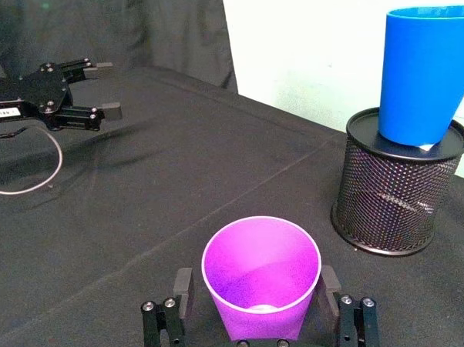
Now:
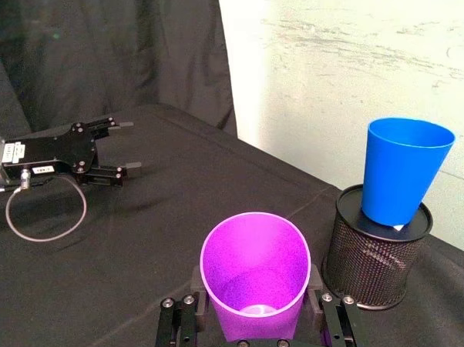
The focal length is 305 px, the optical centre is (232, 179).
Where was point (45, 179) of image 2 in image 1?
[16, 129]
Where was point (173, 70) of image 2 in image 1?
[167, 29]
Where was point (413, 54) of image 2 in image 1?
out of view
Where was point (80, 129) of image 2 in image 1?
[50, 69]
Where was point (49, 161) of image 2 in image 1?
[12, 102]
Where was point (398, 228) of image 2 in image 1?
[426, 149]
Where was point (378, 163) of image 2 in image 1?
[401, 58]
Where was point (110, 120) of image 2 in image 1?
[86, 61]
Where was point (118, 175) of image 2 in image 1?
[92, 116]
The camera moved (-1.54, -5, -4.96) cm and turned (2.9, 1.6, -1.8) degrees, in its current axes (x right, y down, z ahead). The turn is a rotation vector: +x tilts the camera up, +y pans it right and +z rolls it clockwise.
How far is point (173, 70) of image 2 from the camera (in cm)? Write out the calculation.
In image 1: (167, 29)
Lens distortion: small
Without the rotation = (167, 29) rotated by (-2.9, -1.6, 1.8) degrees = (164, 45)
Shift in y = 45 - 70 = -25 px
Pixels from centre = 45 - 179 = -134 px
Depth = (focal length · move down - pixels from centre · move ahead) / shift = (305 · (-5) - (-134) · (-4.96)) / (-25) = (-1525 - 664.64) / (-25) = -2189.64 / (-25) = 87.6 cm
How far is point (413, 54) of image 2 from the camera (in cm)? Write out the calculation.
In image 1: out of view, so can't triangulate
Depth ≈ 56.6 cm
